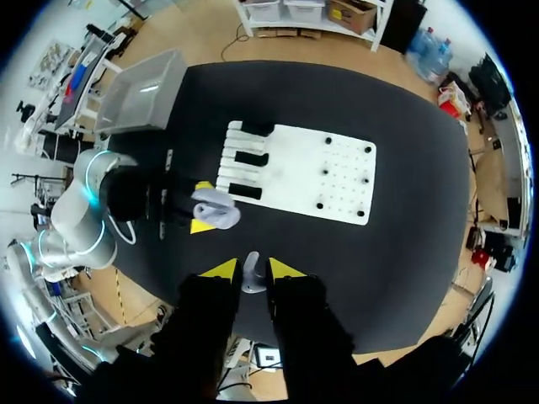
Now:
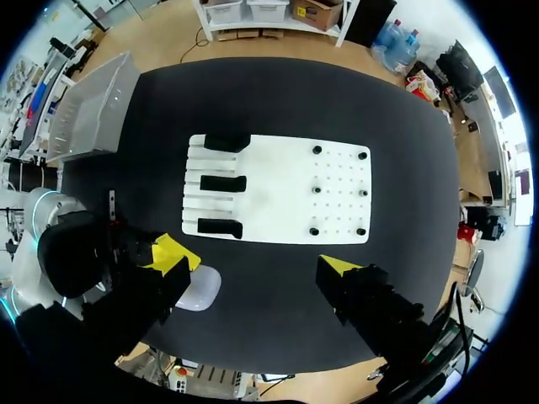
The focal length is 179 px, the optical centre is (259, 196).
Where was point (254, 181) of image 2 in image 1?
[275, 159]
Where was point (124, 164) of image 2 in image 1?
[171, 139]
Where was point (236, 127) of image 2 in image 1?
[266, 117]
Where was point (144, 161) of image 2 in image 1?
[189, 137]
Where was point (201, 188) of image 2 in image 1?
[235, 160]
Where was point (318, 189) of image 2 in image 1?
[326, 172]
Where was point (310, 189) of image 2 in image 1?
[319, 171]
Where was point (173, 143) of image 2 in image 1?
[214, 125]
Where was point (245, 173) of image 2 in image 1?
[268, 152]
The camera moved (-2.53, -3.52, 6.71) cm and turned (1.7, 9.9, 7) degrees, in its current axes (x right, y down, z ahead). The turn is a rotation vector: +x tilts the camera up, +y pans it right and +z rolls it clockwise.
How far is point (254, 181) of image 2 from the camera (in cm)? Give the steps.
Same point in image 1: (275, 159)
Lens distortion: small
With the camera's turn undone = (275, 159) rotated by (-1.7, -9.9, -7) degrees = (240, 165)
Shift in y = 165 − 181 = -16 px
Pixels from centre = 165 − 196 = -31 px
Depth = (focal length × move down − pixels from centre × move ahead) / shift = (179 × (-3.52) − (-31) × 6.71) / (-16) = (-630.08 − (-208.01)) / (-16) = -422.07 / (-16) = 26.4 cm
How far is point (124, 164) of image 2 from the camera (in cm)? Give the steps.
Same point in image 1: (171, 139)
Lens distortion: too large to triangulate
Depth by eye ≈ 27.3 cm
